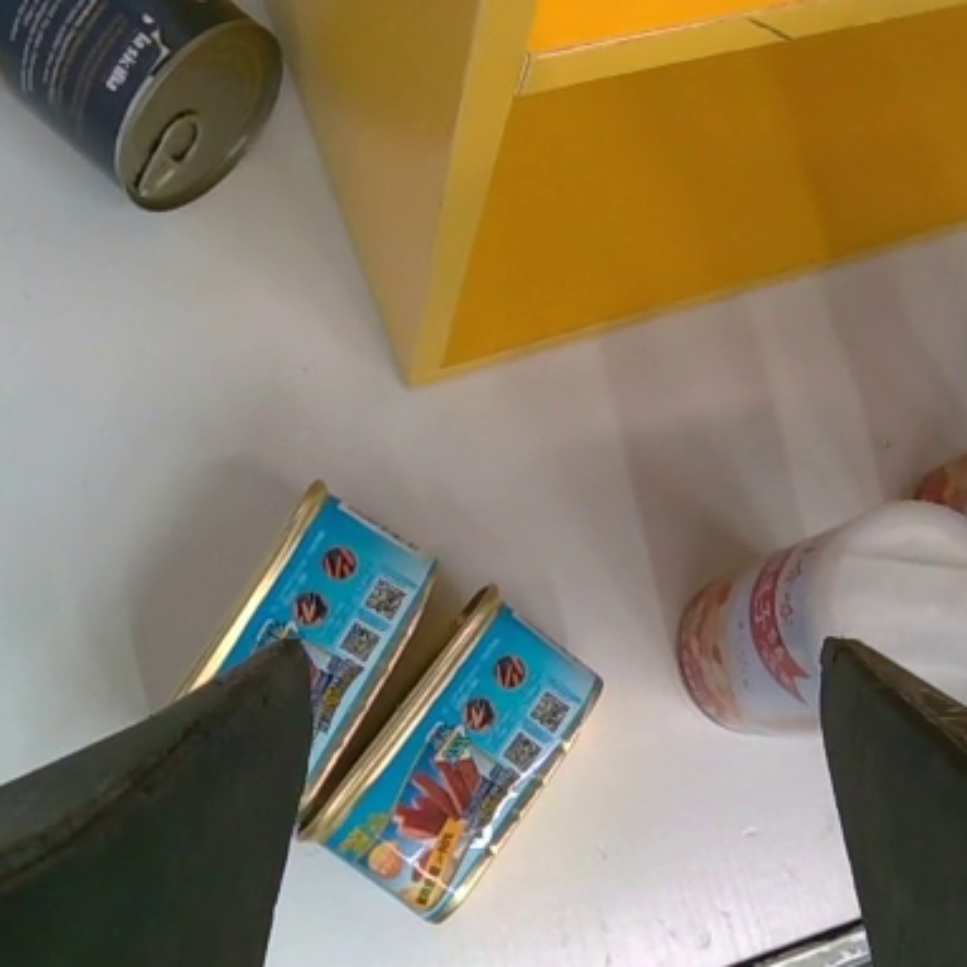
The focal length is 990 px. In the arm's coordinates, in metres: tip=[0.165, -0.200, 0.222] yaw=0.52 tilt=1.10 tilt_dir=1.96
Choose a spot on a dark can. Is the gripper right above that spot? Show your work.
Dark can: pixel (107, 34)
Where the gripper would land: (443, 712)
Gap right in the picture ~ -0.109 m
Gap up in the picture ~ 0.203 m
Picture right, in the arm's axes = (cos(yaw), sin(yaw)) = (cos(0.52), sin(0.52)) = (0.868, 0.497)
Picture up, in the arm's axes = (-sin(yaw), cos(yaw)) = (-0.497, 0.868)
Move = gap right * picture right + gap up * picture up = -0.109 * (0.868, 0.497) + 0.203 * (-0.497, 0.868) = (-0.196, 0.122) m
Target = tip + move = (0.165, -0.200) + (-0.196, 0.122) = (-0.031, -0.078) m
Distance to move = sqrt((-0.196)**2 + 0.122**2) = 0.231 m
Lined up (within 0.02 m)? 0.231 >= 0.02, so no
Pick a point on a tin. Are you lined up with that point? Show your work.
Tin: pixel (445, 783)
Where the gripper would land: (443, 712)
Gap right in the picture ~ 0.001 m
Gap up in the picture ~ -0.022 m
Picture right, in the arm's axes = (cos(yaw), sin(yaw)) = (cos(0.52), sin(0.52)) = (0.868, 0.497)
Picture up, in the arm's axes = (-sin(yaw), cos(yaw)) = (-0.497, 0.868)
Move = gap right * picture right + gap up * picture up = 0.001 * (0.868, 0.497) + (-0.022) * (-0.497, 0.868) = (0.012, -0.019) m
Target = tip + move = (0.165, -0.200) + (0.012, -0.019) = (0.177, -0.219) m
Distance to move = sqrt(0.012**2 + (-0.019)**2) = 0.022 m
Lined up (within 0.02 m)? 0.022 >= 0.02, so no
